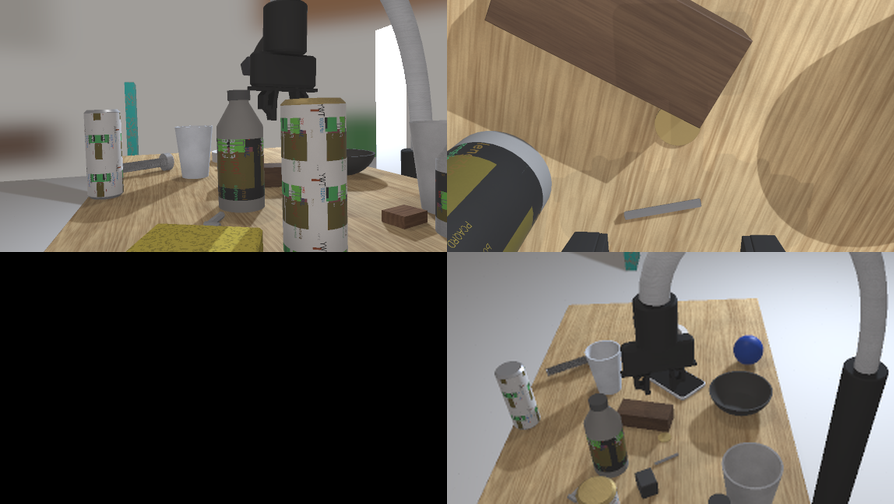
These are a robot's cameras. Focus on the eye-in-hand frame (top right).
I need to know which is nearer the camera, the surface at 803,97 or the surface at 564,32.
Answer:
The surface at 564,32
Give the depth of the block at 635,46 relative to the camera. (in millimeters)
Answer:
159 mm
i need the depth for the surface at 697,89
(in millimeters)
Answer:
165 mm
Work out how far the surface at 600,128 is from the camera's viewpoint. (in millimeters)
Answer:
210 mm
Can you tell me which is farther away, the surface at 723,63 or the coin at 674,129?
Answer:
The coin at 674,129
